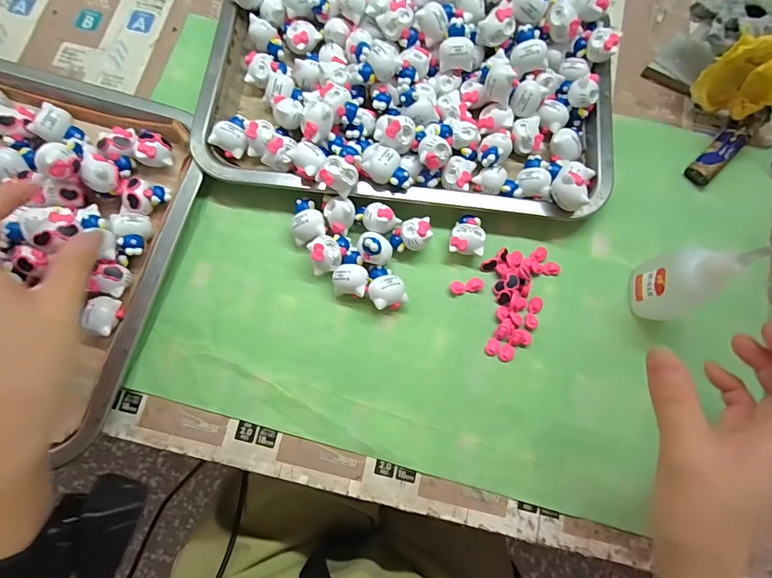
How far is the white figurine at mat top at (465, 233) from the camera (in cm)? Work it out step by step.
Endpoints: (467, 214), (467, 255)
Actual span: about 3.0 cm
Apparent span = 255 - 214 = 41 px
Focal length: about 410 px
Depth = focal length * actual span / apparent span = 410 * 3.0 / 41 = 30.0 cm
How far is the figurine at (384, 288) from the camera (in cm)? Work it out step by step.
Endpoints: (381, 267), (381, 310)
Actual span: about 3.0 cm
Apparent span = 310 - 267 = 43 px
Depth = focal length * actual span / apparent span = 410 * 3.0 / 43 = 28.6 cm
